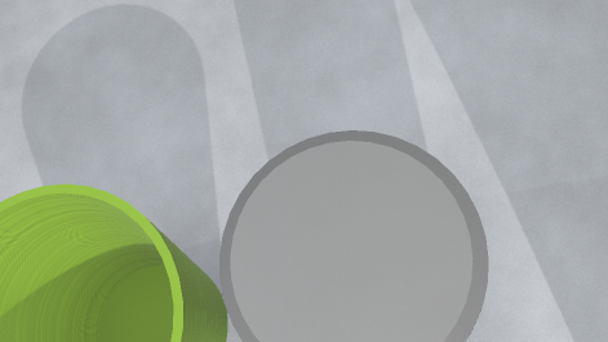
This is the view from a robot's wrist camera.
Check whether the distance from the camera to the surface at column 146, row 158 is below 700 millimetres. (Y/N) Y
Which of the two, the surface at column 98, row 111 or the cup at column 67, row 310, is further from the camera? the surface at column 98, row 111
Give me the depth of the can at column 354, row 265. 153 millimetres
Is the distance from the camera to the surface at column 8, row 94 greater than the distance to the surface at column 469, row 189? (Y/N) Y
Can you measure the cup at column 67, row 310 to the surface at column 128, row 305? 28 millimetres
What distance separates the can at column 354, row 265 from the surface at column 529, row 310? 136 millimetres
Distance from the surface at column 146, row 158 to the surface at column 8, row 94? 84 millimetres
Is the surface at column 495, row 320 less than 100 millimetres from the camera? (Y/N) N
